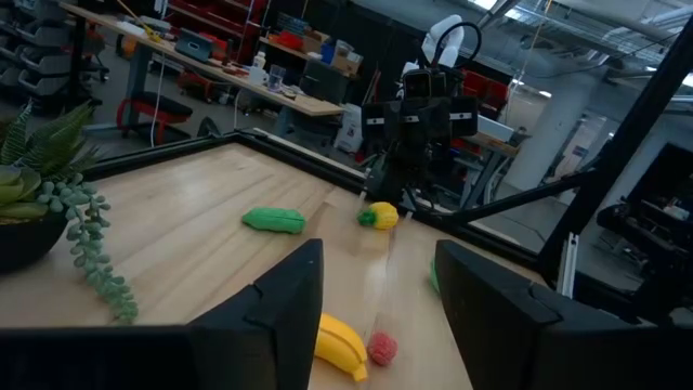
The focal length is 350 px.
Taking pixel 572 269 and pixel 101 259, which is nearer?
pixel 101 259

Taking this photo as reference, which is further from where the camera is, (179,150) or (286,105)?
(286,105)

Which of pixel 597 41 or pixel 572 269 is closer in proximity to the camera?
pixel 572 269

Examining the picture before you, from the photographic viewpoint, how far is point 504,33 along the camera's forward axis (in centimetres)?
451.2

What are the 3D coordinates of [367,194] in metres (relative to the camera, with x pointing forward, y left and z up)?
(0.774, -0.041, 0.009)

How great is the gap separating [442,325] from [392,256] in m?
0.148

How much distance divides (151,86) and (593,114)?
516.3 centimetres

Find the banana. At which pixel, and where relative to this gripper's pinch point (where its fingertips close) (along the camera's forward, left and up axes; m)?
(338,341), offset (0.197, 0.019, -0.106)

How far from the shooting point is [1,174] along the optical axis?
25.4 centimetres

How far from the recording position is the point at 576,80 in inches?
179.17

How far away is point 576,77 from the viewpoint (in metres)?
4.542

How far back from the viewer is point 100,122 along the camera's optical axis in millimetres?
2457

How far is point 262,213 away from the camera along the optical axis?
0.474m

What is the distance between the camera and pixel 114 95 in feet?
9.642

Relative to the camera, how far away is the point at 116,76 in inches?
132.86

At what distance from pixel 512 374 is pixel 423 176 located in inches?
27.52

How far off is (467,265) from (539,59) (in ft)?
17.853

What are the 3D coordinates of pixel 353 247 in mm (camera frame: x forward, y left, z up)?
(537, -7, -75)
